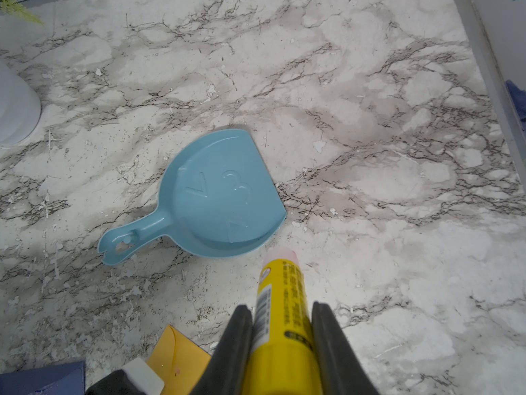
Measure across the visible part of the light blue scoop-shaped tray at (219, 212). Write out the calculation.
Real span ≈ 20.8 cm
Edges: (98, 251), (268, 174)
Span in pixels = √((268 − 98)² + (251 − 174)²) = 187 px
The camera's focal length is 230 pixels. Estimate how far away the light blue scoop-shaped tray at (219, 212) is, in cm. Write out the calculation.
Distance from the camera = focal length × real span ÷ span in pixels = 230 × 20.8 ÷ 187 = 25.6 cm
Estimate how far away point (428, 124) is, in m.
0.280
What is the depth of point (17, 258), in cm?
29.7
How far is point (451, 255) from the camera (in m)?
0.250
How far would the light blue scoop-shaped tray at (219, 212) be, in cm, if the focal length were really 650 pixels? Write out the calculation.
Distance from the camera = focal length × real span ÷ span in pixels = 650 × 20.8 ÷ 187 = 72.3 cm
